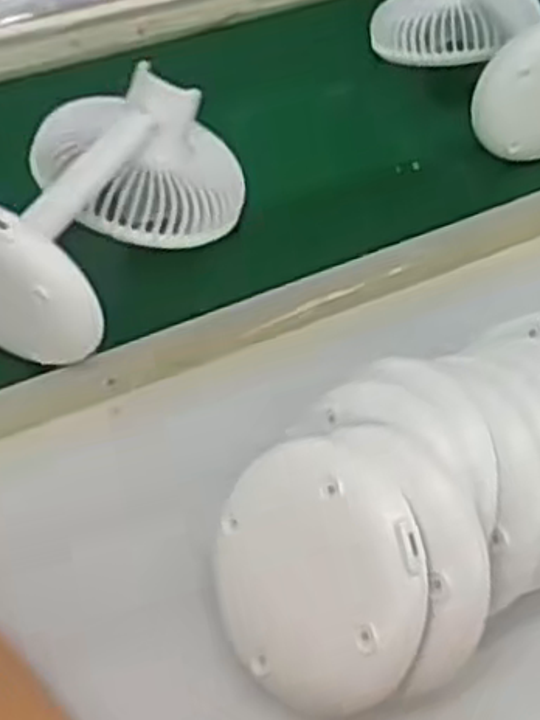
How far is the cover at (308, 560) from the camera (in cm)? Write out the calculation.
Edges: (320, 437), (320, 715)
Real size ≈ 11.5 cm
Size in the image = 715 - 437 = 278 px
Focal length ≈ 1020 px
Distance = focal length · real size / size in the image = 1020 · 11.5 / 278 = 42.2 cm
